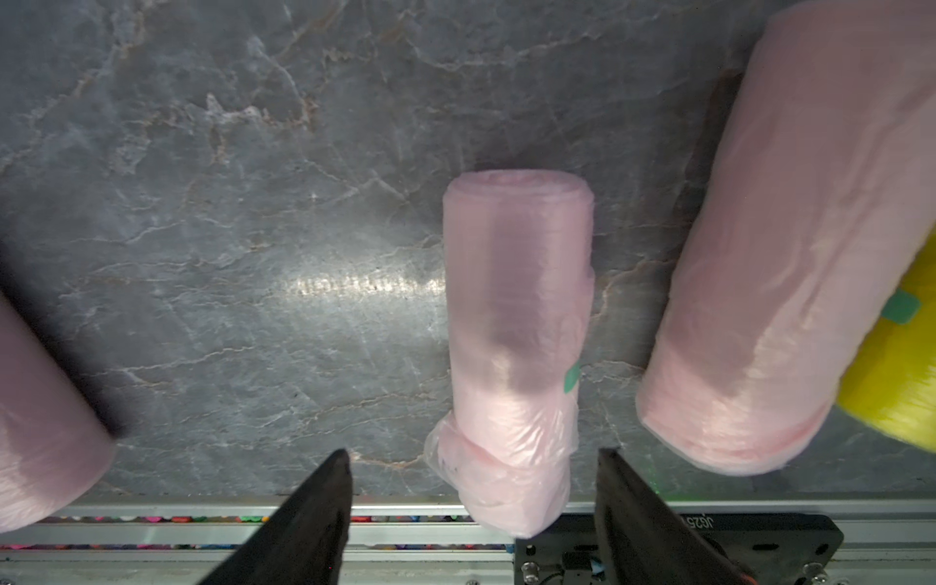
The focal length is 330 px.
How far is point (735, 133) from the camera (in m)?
0.098
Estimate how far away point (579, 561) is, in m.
0.213
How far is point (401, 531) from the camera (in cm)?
21.4
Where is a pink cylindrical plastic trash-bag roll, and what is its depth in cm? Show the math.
Pixel: (502, 445)
Opposite edges: (450, 347), (579, 356)
Apparent span = √((579 - 450)² + (356 - 347)²) = 129 px
Physical span ≈ 4.3 cm
Depth = focal length × physical span / apparent span = 330 × 4.3 / 129 = 11.0 cm
